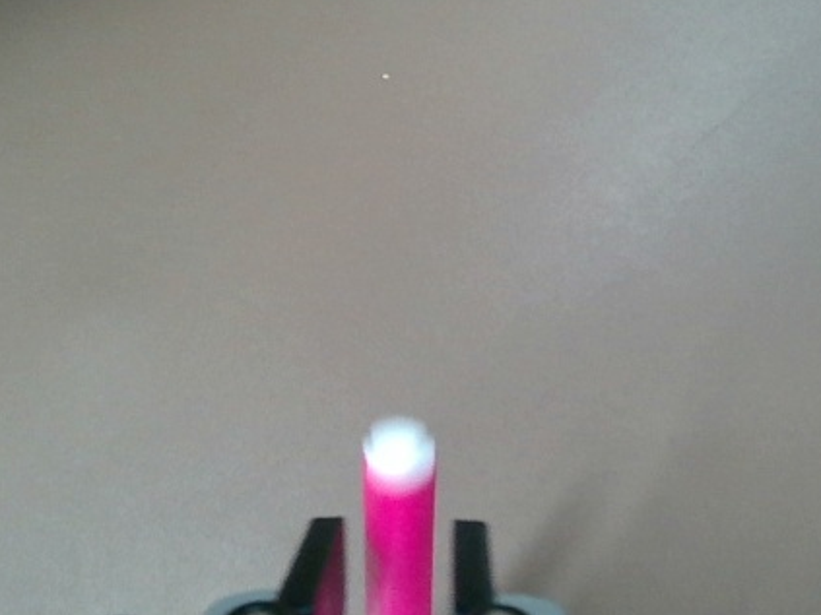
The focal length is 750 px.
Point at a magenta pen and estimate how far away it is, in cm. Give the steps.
Position in the image: (398, 602)
Opposite edges: (365, 585), (433, 585)
Size in the image = 433 - 365 = 68 px
Actual size ≈ 1.3 cm
Distance = focal length × actual size / size in the image = 750 × 1.3 / 68 = 14.3 cm
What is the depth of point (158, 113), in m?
0.392
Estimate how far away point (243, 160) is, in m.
0.379
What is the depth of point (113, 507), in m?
0.301
